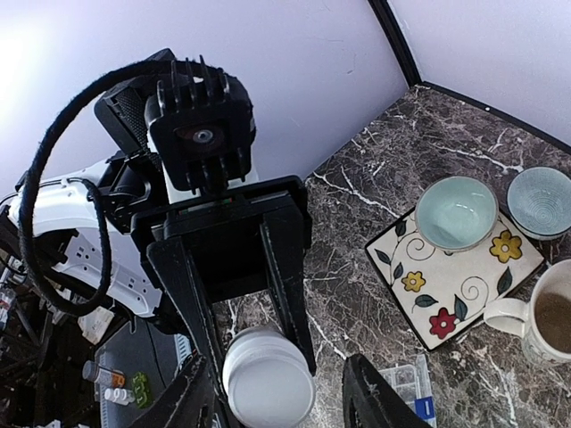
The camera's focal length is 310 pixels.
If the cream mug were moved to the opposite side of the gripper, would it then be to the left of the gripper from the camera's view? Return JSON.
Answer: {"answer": "yes"}
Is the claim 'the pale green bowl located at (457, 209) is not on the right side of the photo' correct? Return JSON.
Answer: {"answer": "no"}
